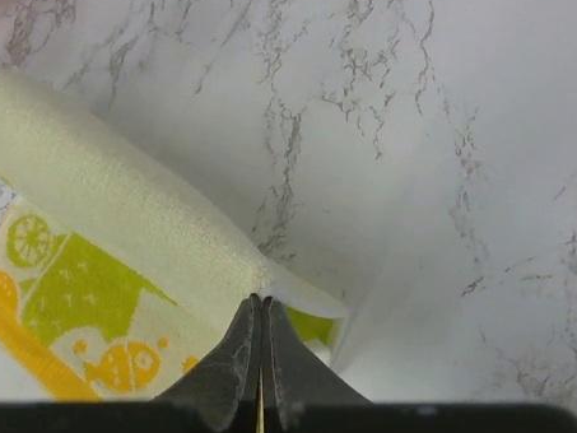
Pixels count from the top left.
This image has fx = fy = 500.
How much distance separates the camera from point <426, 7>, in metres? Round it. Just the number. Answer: 0.29
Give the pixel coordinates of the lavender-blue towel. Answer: lavender-blue towel not visible
